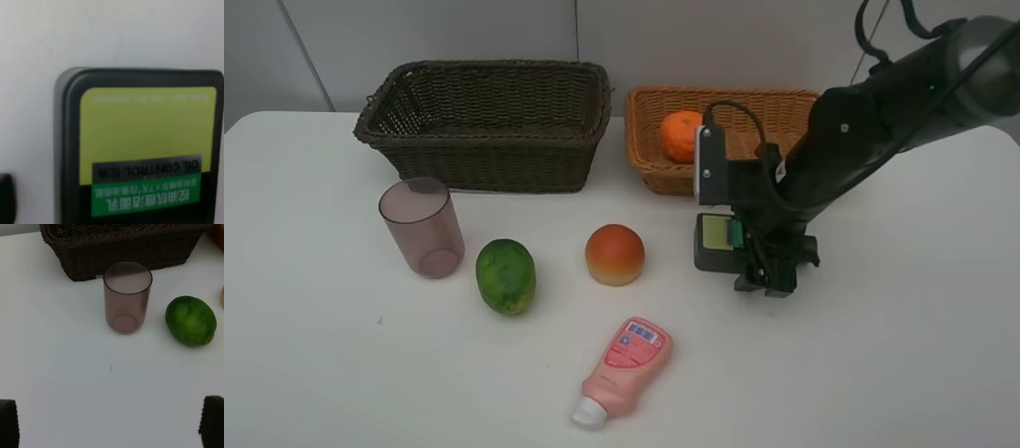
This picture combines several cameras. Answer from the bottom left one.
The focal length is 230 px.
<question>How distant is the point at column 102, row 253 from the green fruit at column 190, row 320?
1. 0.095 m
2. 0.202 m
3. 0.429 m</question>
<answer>2</answer>
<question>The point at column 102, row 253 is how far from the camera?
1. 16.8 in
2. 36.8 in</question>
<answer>1</answer>
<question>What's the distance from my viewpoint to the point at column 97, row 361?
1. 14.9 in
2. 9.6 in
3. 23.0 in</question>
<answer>1</answer>
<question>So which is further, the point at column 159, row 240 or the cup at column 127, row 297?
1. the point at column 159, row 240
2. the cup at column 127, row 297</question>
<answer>1</answer>
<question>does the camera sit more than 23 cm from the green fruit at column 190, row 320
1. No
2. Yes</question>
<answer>2</answer>
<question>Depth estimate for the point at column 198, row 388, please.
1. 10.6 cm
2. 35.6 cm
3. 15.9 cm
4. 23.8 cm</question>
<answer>2</answer>
